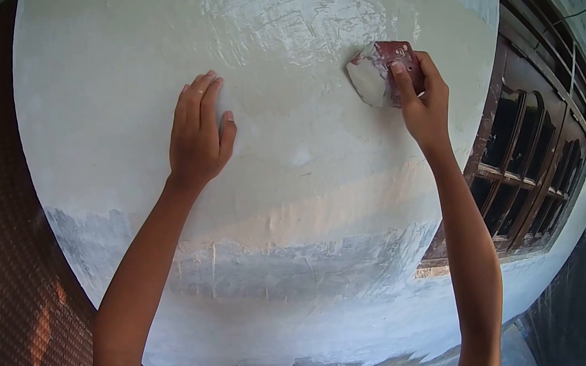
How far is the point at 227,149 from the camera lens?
332mm

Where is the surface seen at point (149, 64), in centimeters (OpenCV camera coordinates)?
(-19.3, -16.8, 27.4)

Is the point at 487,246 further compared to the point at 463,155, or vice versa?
the point at 463,155

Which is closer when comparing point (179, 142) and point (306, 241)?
point (179, 142)

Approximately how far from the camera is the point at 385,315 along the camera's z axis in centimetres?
65.9

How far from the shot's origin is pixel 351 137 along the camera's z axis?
37.0 centimetres

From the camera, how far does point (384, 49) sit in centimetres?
26.3

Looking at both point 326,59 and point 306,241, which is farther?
point 306,241

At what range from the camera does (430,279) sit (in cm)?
58.9

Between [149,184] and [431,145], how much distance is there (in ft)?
1.359

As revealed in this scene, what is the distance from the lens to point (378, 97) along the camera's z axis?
322 millimetres

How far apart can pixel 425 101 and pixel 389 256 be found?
0.369 meters

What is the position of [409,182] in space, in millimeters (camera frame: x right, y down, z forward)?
(215, -4, 424)

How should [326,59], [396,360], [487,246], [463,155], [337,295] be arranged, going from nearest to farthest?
[487,246] < [326,59] < [463,155] < [337,295] < [396,360]

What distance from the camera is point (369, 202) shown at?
0.436 metres

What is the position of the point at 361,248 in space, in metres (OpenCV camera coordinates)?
(0.142, 0.133, 0.490)

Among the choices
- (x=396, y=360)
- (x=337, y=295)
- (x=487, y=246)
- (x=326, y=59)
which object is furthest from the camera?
(x=396, y=360)

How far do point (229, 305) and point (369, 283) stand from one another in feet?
1.148

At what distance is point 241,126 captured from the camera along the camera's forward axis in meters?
0.342

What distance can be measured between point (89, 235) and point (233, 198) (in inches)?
13.79

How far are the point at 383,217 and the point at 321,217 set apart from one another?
127 millimetres

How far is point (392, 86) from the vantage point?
29.7cm

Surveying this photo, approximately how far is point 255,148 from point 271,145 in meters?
0.024
